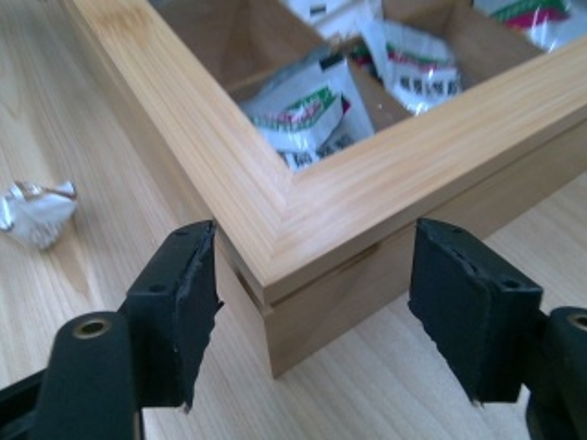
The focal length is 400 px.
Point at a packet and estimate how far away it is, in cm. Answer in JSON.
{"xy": [32, 213], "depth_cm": 17.8}
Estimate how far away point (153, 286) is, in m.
0.070
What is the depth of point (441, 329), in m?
0.086
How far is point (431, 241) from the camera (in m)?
0.088
